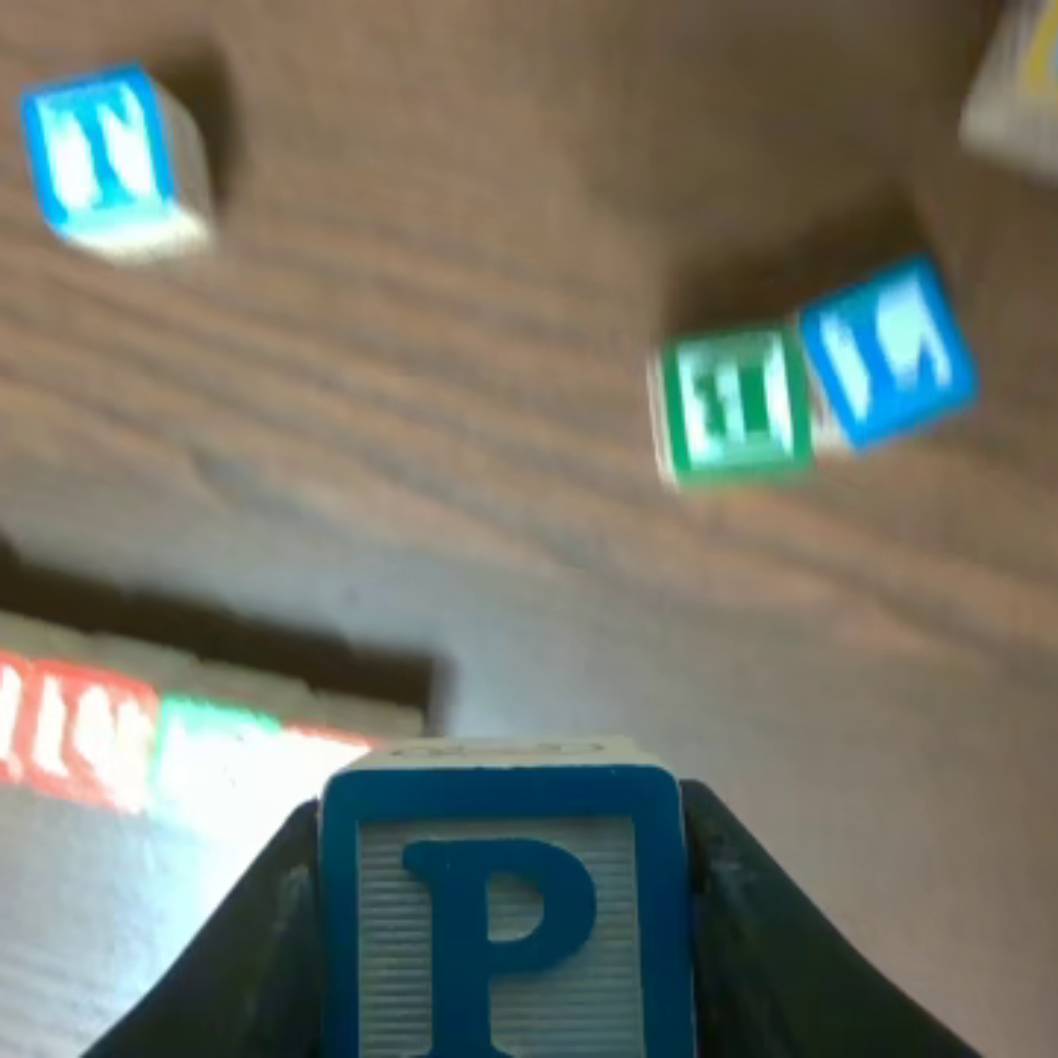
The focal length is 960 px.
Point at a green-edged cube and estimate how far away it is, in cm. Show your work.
Pixel: (730, 386)
Opposite edges: (657, 414), (806, 398)
Apparent size = sqrt((806 - 657)^2 + (414 - 398)^2) = 150 px
Real size ≈ 3.2 cm
Distance from the camera = focal length * real size / apparent size = 960 * 3.2 / 150 = 20.5 cm
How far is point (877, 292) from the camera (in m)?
0.202
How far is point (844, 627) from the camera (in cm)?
23.9
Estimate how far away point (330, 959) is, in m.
0.078
